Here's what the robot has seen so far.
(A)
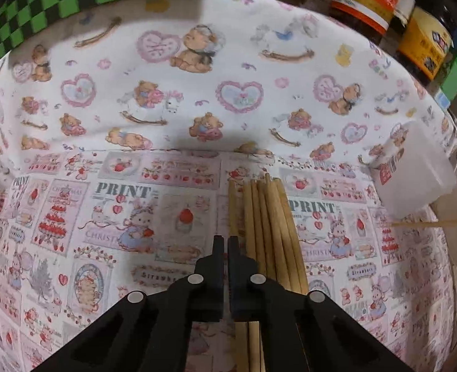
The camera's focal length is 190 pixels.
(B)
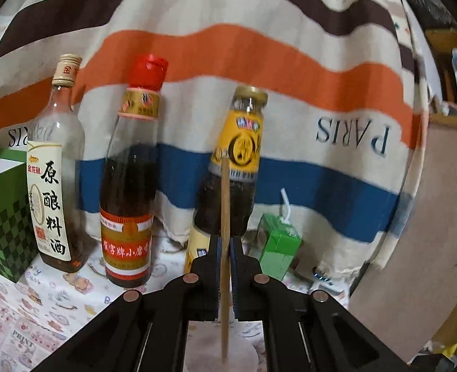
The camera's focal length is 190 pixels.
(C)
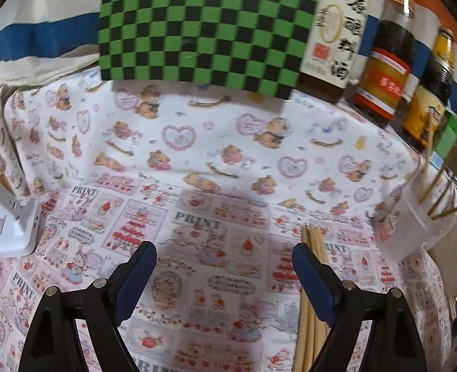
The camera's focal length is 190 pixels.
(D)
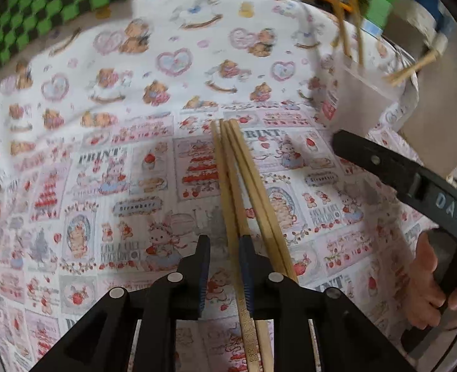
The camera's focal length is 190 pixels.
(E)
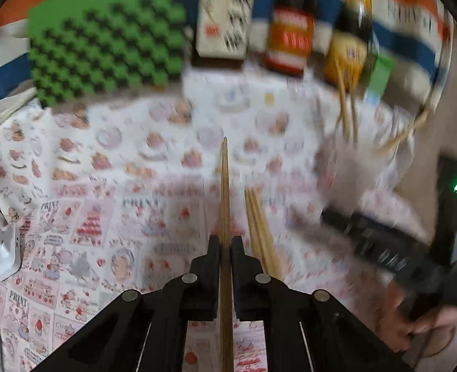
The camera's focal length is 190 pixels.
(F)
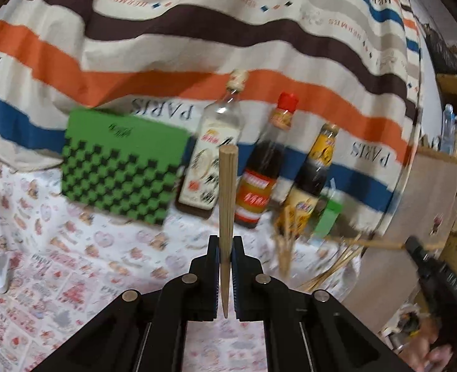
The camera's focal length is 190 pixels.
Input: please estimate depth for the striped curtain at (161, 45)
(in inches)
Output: 9.0
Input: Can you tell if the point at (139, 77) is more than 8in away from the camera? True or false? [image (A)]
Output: False
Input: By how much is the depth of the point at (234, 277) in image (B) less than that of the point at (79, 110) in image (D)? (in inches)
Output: 3.0
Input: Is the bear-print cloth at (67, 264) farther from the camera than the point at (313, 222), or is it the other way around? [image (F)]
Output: point at (313, 222)
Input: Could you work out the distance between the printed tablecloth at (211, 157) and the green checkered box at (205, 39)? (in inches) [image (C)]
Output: 5.1
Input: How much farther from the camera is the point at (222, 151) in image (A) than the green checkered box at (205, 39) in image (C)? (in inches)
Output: 3.1
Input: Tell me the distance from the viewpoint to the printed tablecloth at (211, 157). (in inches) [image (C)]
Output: 8.5
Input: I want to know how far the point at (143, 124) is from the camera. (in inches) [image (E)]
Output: 8.3
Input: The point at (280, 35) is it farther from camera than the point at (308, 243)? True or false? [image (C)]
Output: False
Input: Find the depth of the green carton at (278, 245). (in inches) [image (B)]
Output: 8.2
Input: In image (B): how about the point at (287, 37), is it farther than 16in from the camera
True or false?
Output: False
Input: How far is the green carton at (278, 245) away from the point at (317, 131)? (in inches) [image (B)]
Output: 6.3
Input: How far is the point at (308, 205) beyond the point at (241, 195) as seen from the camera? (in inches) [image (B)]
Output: 3.2
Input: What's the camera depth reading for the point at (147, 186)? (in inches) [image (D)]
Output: 6.2
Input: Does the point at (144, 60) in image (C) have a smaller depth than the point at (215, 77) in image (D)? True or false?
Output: True
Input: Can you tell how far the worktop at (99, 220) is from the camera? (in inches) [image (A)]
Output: 5.2
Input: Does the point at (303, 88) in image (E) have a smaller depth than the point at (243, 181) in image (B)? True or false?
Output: False
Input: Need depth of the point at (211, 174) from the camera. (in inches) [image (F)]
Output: 12.1
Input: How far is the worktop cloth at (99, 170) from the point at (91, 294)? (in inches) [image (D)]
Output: 4.7
